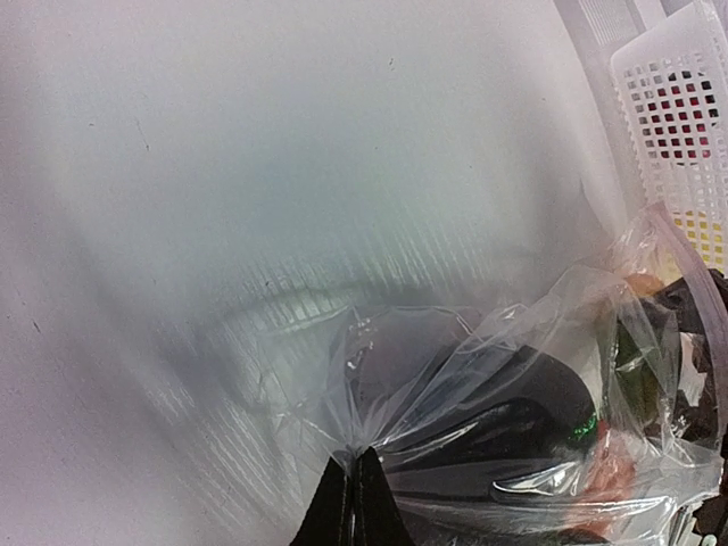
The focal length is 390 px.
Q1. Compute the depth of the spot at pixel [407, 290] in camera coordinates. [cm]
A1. 16.0 cm

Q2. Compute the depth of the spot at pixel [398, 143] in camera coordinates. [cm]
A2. 15.5 cm

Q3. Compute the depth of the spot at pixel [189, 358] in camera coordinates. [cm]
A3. 11.9 cm

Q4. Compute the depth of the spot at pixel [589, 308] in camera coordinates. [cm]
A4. 23.4 cm

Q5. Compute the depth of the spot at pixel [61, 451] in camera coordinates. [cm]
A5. 9.7 cm

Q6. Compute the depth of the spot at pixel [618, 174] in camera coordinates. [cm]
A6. 25.9 cm

